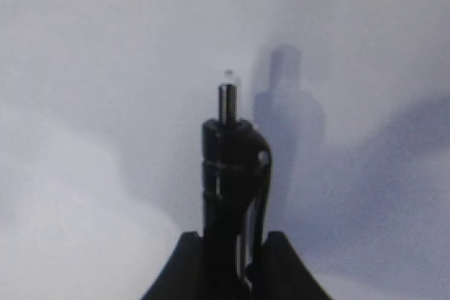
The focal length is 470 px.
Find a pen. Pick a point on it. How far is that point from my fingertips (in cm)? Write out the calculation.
Where the fingertips would meet: at (229, 245), depth ≈ 12.1 cm
Pen: at (235, 150), depth ≈ 10.4 cm
Forward = object depth - fingertip depth = 10.4 - 12.1 = -1.7 cm
Right of the fingertips ≈ 0.1 cm
Down from the fingertips ≈ -2.5 cm
Straight-line distance = √(forward² + right² + down²) = √((-1.7)² + 0.1² + (-2.5)²) = 3.0 cm
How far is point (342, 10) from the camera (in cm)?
10.7
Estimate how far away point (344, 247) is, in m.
0.129
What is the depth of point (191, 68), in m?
0.116
